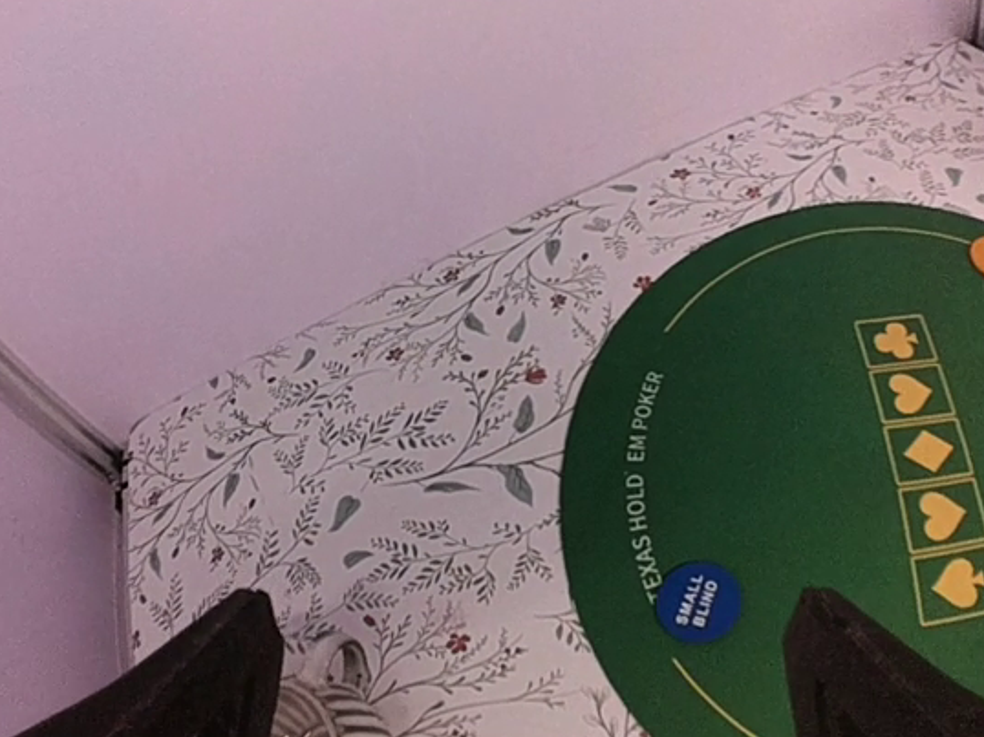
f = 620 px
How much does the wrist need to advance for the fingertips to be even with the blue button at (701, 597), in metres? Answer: 0.160 metres
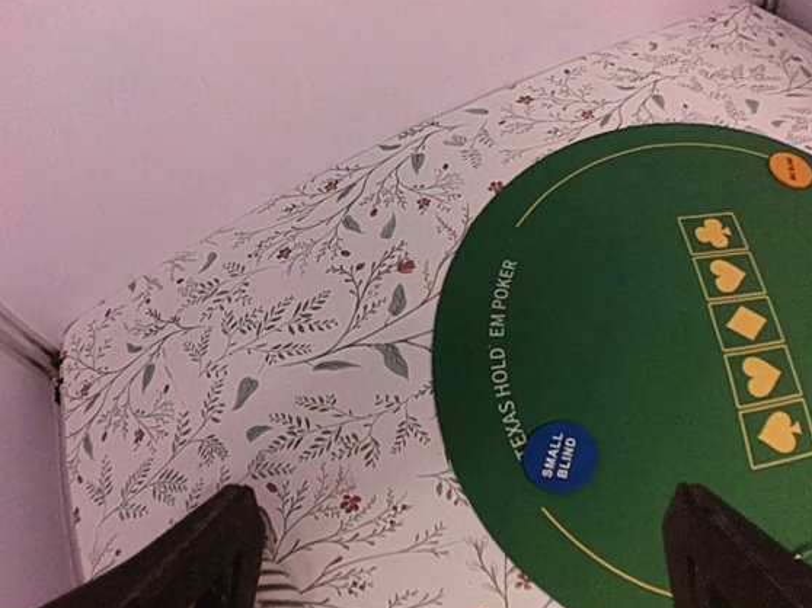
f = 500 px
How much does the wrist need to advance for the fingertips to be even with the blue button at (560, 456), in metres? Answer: 0.159 metres
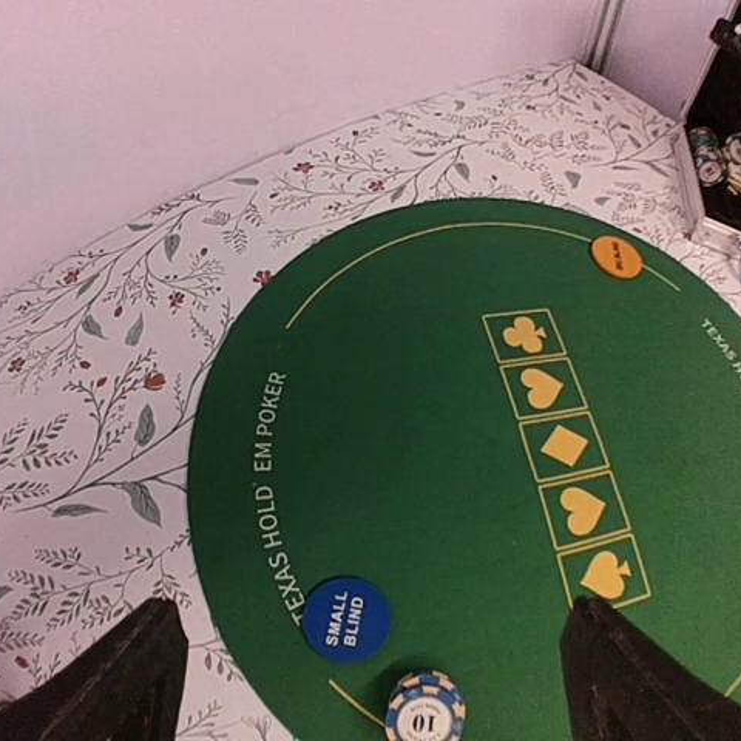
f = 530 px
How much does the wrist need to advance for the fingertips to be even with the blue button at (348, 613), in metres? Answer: 0.121 metres
